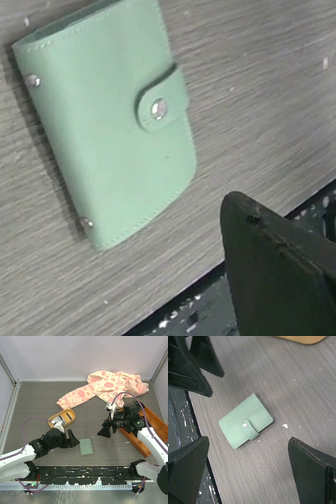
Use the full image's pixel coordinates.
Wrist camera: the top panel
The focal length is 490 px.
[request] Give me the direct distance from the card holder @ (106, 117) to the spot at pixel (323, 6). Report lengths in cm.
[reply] 22.4
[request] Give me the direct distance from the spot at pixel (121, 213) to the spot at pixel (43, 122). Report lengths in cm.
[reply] 5.8
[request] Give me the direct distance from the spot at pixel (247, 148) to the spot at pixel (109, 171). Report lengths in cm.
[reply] 13.0
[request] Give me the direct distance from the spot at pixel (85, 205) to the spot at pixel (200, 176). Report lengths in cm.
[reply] 9.4
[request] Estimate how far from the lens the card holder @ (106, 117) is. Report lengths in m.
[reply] 0.216
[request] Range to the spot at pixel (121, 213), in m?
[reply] 0.233
